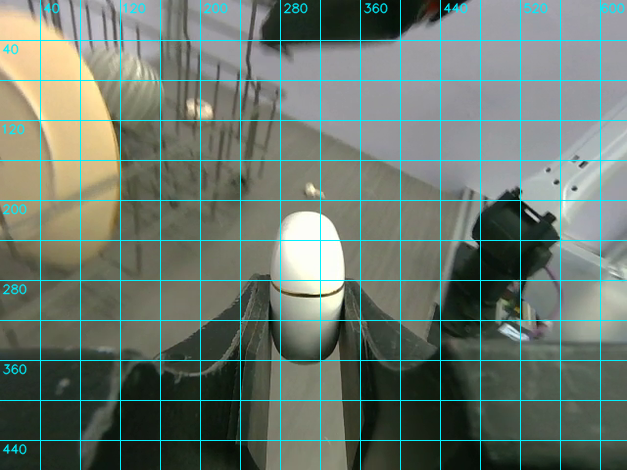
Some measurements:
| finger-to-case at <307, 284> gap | 4.2 cm |
